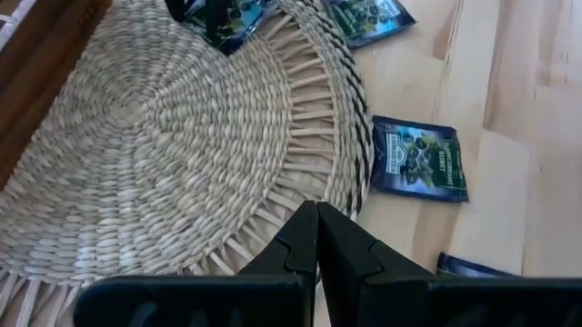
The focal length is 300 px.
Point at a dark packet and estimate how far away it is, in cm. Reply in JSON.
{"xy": [416, 171], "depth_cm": 23.0}
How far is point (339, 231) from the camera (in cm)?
8.1
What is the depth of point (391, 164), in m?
0.231
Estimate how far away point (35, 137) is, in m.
0.218
